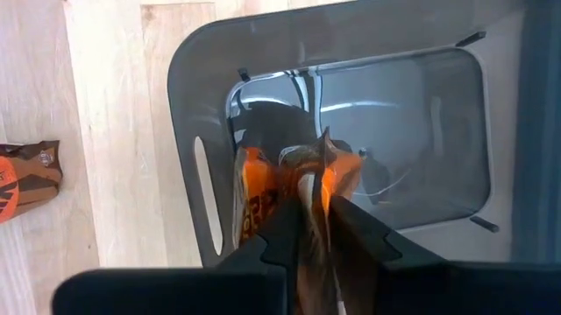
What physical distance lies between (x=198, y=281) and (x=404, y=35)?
0.662 feet

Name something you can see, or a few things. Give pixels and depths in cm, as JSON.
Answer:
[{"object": "bin", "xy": [395, 115], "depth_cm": 19.3}, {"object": "brown-orange packet", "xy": [290, 188], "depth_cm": 10.4}]

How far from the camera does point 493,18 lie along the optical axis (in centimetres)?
18.8

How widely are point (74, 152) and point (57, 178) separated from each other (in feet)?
0.065

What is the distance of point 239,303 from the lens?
0.120 feet

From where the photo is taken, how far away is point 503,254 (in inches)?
8.20

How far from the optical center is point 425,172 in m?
0.199

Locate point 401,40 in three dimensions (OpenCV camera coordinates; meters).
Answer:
(0.080, -0.078, 0.187)

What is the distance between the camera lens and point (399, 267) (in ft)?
0.186

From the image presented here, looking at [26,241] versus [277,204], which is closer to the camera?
[277,204]

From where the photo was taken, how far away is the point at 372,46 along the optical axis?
0.611 feet

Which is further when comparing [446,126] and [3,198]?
[446,126]

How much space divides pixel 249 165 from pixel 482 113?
0.180 metres

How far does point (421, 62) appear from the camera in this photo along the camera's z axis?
189 millimetres

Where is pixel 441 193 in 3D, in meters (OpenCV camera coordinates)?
(0.114, 0.026, 0.201)

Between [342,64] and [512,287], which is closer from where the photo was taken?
[512,287]

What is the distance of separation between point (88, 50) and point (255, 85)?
0.107m

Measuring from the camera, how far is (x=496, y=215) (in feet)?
0.657
